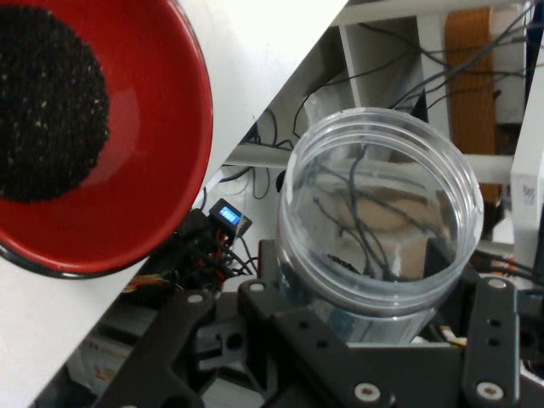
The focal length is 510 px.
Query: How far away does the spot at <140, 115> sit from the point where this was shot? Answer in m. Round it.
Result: 0.30 m
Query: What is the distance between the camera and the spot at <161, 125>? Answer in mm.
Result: 303 mm
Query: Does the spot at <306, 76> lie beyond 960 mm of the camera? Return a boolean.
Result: true
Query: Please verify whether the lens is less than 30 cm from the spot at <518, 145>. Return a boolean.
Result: false
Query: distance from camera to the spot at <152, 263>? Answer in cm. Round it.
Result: 70 cm
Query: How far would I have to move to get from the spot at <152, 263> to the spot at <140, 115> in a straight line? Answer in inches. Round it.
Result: 17 in
